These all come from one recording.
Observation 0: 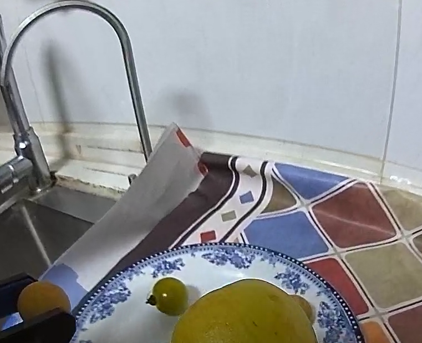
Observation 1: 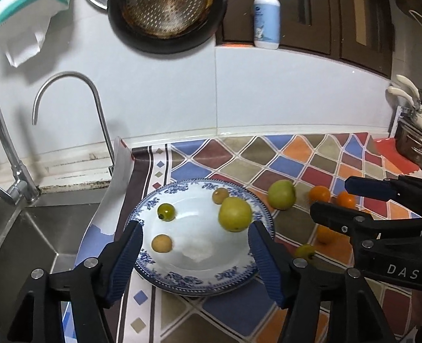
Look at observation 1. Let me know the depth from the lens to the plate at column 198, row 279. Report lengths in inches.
Around 8.3in.
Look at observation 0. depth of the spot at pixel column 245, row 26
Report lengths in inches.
13.2in.
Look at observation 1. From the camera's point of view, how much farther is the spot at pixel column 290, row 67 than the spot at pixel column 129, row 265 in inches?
That's about 12.2in.
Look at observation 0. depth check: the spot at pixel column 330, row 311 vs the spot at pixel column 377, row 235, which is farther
That would be the spot at pixel column 377, row 235.
